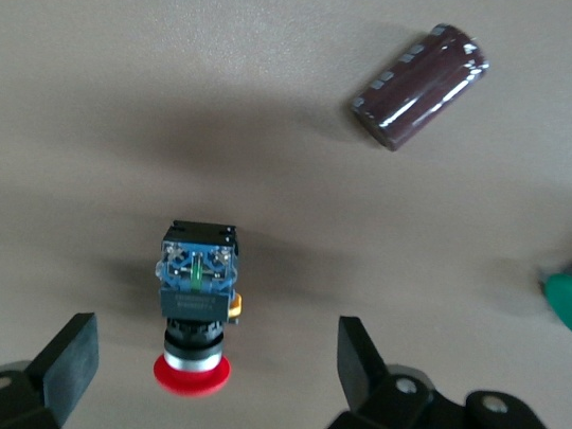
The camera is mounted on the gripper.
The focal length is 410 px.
- Tell me how wide the dark cylinder is.
- ~2.9 cm.
- What's the camera's distance to the red button?
- ~19.2 cm.
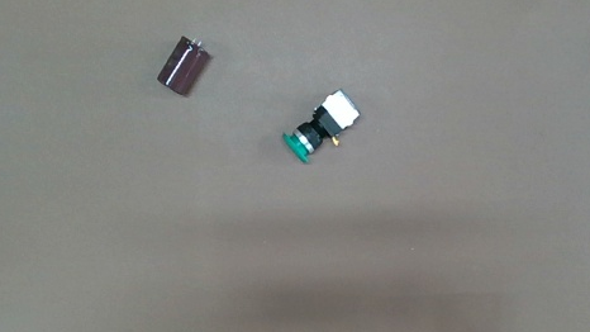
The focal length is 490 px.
- Tell me how wide the dark purple cylinder is.
- ~3.3 cm.
- What's the camera's distance to the dark purple cylinder?
- ~48.7 cm.
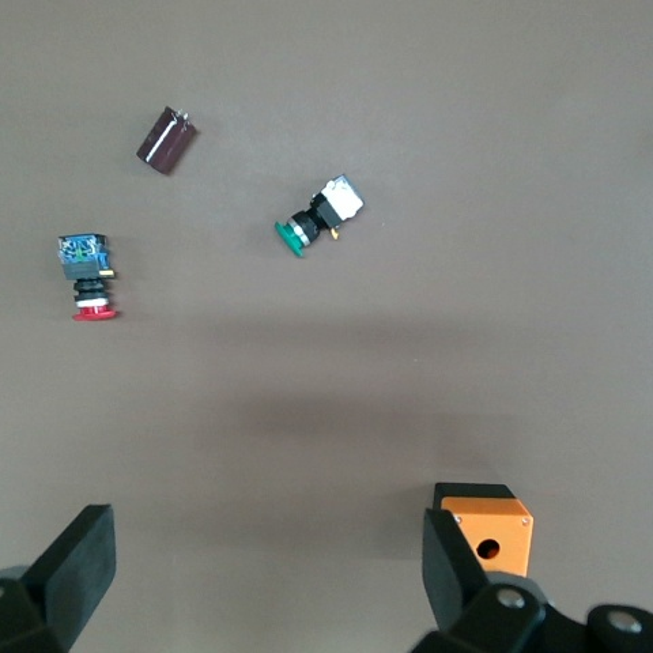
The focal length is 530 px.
- What's the camera's distance to the dark cylinder?
- ~46.1 cm.
